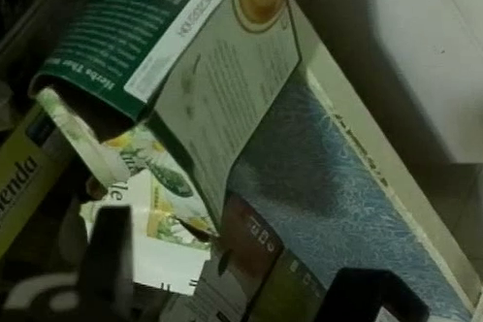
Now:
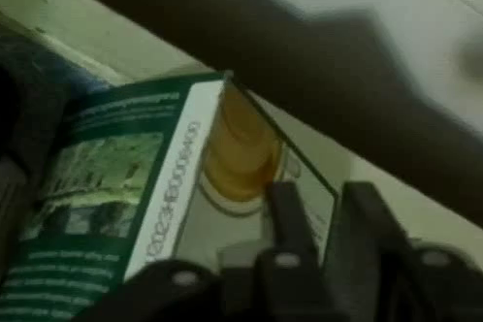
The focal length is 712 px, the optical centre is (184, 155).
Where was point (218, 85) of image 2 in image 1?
out of view
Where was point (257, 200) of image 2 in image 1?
[257, 25]
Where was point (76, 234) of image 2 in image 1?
out of view
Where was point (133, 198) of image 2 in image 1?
out of view
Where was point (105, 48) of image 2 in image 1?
out of view
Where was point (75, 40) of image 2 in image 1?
out of view
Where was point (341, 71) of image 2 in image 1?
out of view
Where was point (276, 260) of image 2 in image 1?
on the gripper
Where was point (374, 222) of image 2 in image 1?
on the gripper
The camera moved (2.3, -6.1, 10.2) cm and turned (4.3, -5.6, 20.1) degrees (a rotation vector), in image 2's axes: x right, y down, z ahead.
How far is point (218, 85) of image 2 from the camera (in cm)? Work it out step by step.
Same point in image 1: out of view, so can't triangulate
Depth ≈ 20.7 cm
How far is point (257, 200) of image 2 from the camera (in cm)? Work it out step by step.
Same point in image 1: (257, 25)
Lens distortion: small
Without the rotation = (257, 25) rotated by (-4.3, 5.6, -20.1) degrees = (285, 48)
Disparity in y = 48 - 200 = -152 px
Pixels from centre = 48 - 155 = -107 px
Depth = (focal length · move down - pixels from centre · move ahead) / disparity = (712 · (-6.1) - (-107) · 10.2) / (-152) = (-4343.2 - (-1091.4)) / (-152) = -3251.8 / (-152) = 21.4 cm
